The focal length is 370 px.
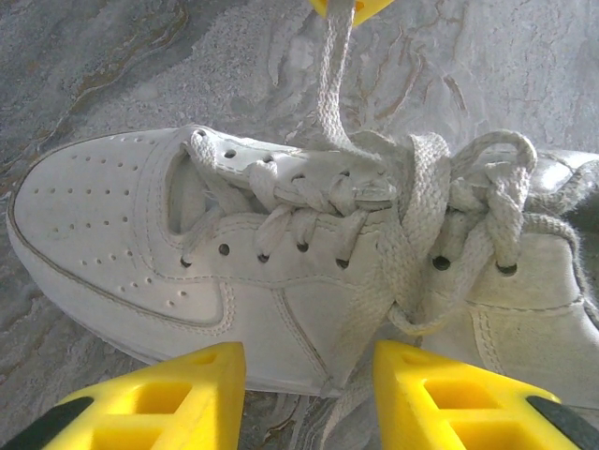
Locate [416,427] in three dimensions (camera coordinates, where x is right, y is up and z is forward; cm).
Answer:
(1.9, -3.3, 6.1)

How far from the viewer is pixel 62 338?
0.558 ft

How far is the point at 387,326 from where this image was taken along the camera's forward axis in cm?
9.1

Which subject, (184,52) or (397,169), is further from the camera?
(184,52)

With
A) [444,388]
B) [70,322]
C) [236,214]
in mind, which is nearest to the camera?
[444,388]

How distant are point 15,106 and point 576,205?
26.7 centimetres

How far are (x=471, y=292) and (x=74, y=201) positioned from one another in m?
0.130

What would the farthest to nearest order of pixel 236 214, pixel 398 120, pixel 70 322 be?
pixel 398 120
pixel 70 322
pixel 236 214

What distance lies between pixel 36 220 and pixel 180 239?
61 millimetres

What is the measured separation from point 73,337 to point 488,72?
26.2cm

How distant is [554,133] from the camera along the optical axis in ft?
0.661

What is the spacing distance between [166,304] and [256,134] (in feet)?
0.374

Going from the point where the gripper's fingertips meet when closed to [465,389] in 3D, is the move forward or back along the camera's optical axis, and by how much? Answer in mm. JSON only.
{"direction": "back", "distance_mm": 23}

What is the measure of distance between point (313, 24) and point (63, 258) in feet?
0.621

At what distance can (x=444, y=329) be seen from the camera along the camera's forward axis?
0.293 ft

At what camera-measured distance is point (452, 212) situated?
8.2 centimetres

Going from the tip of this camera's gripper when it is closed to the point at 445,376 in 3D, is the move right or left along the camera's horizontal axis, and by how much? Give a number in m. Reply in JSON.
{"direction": "right", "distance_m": 0.026}

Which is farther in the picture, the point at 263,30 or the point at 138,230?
the point at 263,30

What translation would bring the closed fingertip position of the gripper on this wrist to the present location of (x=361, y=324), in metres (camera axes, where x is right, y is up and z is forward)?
(0.013, 0.010, 0.001)

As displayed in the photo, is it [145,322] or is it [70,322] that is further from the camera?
[70,322]

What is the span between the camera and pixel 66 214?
0.128 m

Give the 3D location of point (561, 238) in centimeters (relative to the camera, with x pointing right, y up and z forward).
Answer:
(5.3, -0.3, 7.5)

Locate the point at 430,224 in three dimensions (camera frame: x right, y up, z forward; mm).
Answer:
(27, 0, 79)

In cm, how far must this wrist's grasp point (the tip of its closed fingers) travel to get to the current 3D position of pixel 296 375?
2.9

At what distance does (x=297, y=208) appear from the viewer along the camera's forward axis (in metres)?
0.102

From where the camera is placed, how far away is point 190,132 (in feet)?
0.401

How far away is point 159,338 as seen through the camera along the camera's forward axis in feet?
0.410
